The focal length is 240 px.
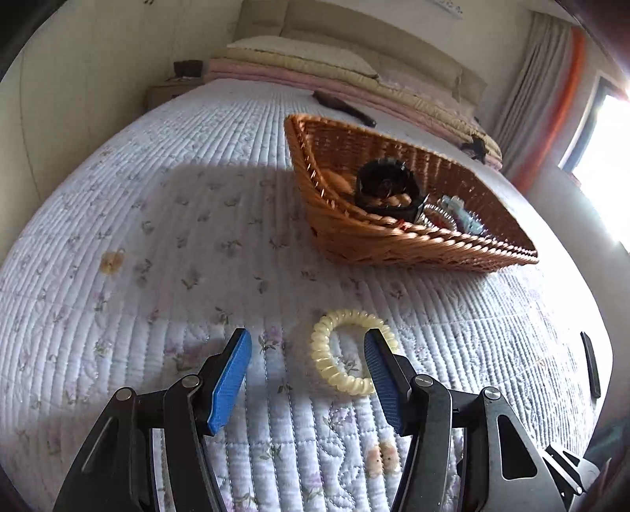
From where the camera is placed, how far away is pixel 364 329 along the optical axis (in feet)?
0.486

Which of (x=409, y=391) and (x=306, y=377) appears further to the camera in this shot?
(x=306, y=377)

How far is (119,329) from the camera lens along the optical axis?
0.342 feet

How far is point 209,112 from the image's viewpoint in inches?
14.10

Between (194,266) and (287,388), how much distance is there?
94 mm

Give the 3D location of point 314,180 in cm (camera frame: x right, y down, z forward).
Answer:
(0.3, -4.9, 12.7)

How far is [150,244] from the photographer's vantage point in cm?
14.6

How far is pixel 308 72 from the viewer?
0.783 meters

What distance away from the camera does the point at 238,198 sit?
0.659 ft

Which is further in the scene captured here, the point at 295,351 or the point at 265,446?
the point at 295,351

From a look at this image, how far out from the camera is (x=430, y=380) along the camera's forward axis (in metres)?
0.074

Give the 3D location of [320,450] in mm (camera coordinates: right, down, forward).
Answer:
(5, 89, 96)

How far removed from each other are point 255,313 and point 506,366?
222 mm

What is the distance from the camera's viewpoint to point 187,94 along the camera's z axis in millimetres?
461

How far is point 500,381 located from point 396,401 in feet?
0.536

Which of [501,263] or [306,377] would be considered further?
[501,263]

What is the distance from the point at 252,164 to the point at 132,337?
212mm

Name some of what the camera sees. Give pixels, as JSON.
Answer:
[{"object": "hair tie", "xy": [349, 350]}]
